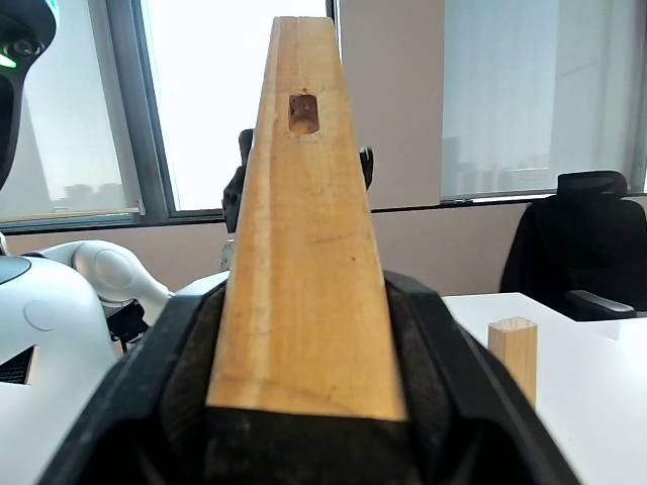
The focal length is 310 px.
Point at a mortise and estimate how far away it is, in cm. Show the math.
Location: (304, 115)
Edge pixels: (289, 114), (317, 114)
Size in the image = 317 − 289 = 28 px
Physical size ≈ 1.1 cm
Depth = focal length × physical size / size in the image = 310 × 1.1 / 28 = 12.2 cm
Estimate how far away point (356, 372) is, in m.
0.067
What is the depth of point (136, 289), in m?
0.328
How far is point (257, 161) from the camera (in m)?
0.106
